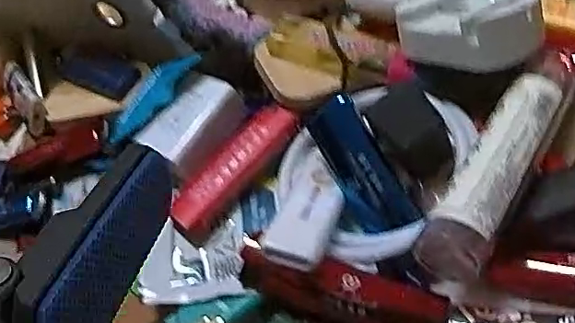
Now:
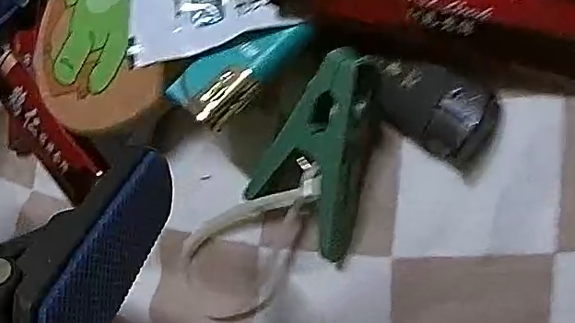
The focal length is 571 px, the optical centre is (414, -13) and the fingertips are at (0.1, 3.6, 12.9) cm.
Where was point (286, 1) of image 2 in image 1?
[249, 280]
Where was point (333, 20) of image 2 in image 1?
[278, 297]
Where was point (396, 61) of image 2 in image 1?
out of view
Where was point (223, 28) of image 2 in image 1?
[205, 289]
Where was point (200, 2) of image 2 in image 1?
[189, 268]
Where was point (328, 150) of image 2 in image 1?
out of view
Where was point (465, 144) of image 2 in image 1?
out of view
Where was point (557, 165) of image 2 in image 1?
out of view
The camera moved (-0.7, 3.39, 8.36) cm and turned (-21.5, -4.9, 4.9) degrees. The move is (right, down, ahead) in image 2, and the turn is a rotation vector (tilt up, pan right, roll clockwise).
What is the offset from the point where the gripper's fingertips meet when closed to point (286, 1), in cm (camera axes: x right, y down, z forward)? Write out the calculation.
Match in image 1: (249, 280)
Lens distortion: too large to triangulate
Estimated depth ≈ 13.9 cm
Right of the camera = (x - centre x) * depth / focal length = (286 - 414) * 13.9 / 571 = -3.1 cm
Down from the camera = (y - centre y) * depth / focal length = (1 - (-13)) * 13.9 / 571 = 0.3 cm
Offset = (right, down, depth) - fingertips = (-3.1, 0.3, 13.9) - (0.1, 3.6, 12.9) = (-3.2, -3.3, 1.0) cm
Between the fingers? no
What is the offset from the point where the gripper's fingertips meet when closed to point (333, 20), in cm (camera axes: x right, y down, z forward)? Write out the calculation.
Match in image 1: (278, 297)
Lens distortion: too large to triangulate
Estimated depth ≈ 13.7 cm
Right of the camera = (x - centre x) * depth / focal length = (333 - 414) * 13.7 / 571 = -1.9 cm
Down from the camera = (y - centre y) * depth / focal length = (20 - (-13)) * 13.7 / 571 = 0.8 cm
Offset = (right, down, depth) - fingertips = (-1.9, 0.8, 13.7) - (0.1, 3.6, 12.9) = (-2.0, -2.8, 0.8) cm
Between the fingers? no
